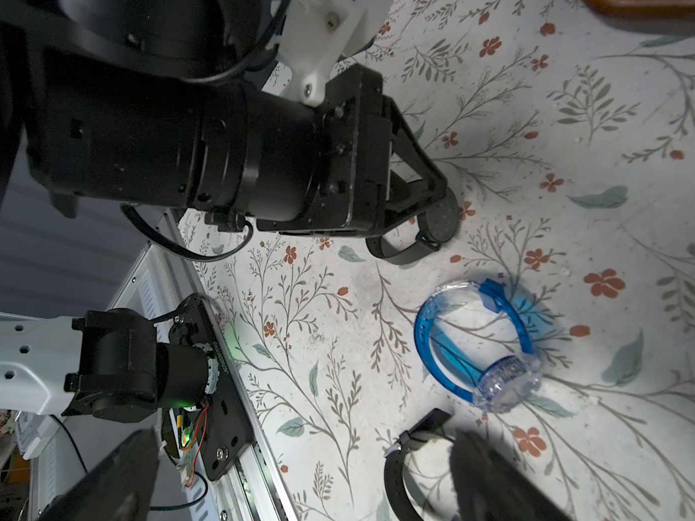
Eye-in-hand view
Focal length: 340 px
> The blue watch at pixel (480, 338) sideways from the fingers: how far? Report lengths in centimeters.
11.6 right
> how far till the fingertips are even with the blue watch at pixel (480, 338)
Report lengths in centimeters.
11.9
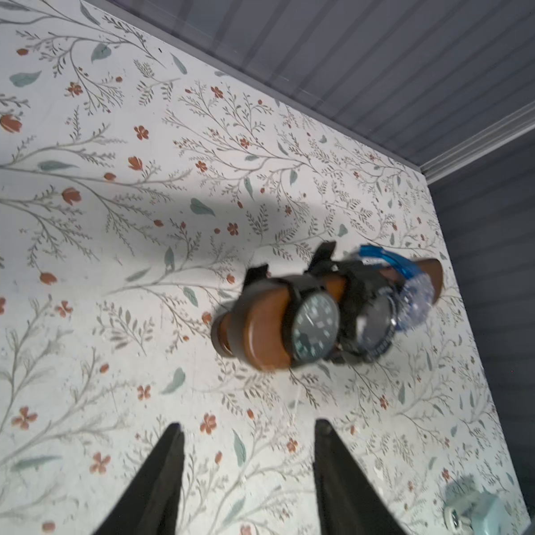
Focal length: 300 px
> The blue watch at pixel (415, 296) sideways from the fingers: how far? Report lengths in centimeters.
12.9 right
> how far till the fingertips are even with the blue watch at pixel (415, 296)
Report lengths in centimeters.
12.8
